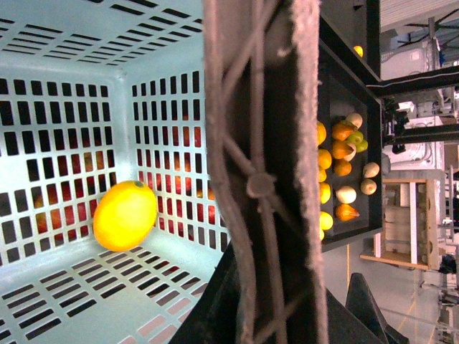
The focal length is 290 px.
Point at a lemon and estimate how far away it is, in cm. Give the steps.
Location: (125, 216)
Endpoints: (104, 246), (146, 184)
Size in pixels = √((146 − 104)² + (246 − 184)²) = 75 px
True size ≈ 8.0 cm
Depth = focal length × true size / size in pixels = 290 × 8.0 / 75 = 30.9 cm
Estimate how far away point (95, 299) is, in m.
0.26
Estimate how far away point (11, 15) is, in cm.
17.2
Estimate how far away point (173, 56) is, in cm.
27.5
